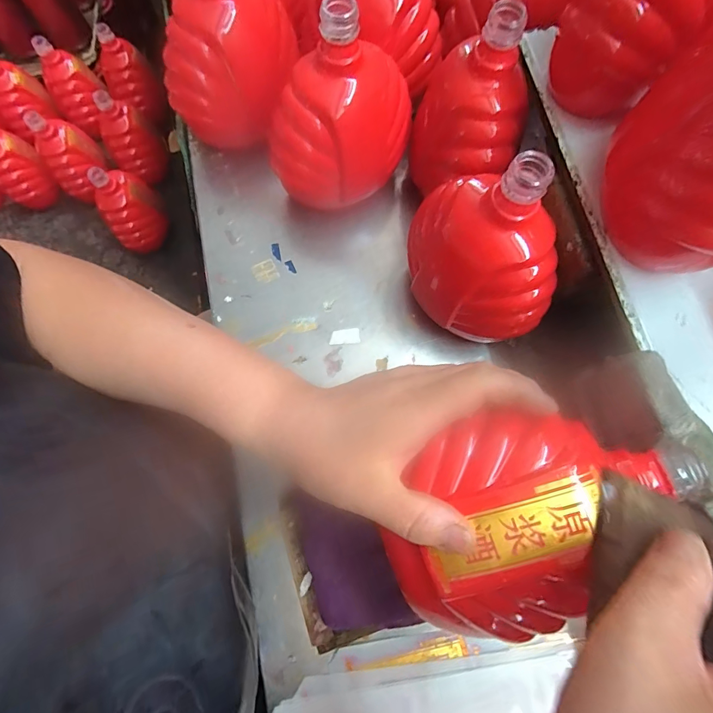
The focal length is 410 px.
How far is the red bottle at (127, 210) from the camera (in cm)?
73.5
